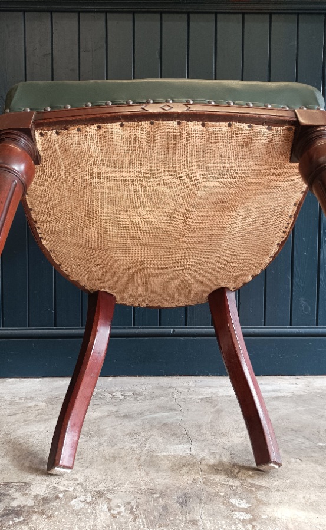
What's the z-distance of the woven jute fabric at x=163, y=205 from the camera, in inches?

It's about 42.1 inches away.

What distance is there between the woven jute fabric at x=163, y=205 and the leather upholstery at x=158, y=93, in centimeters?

About 20.5 centimeters, straight-line.

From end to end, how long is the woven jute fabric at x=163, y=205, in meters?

It's 0.460 meters long.

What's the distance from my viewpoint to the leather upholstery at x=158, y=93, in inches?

Somewhere near 36.8 inches.

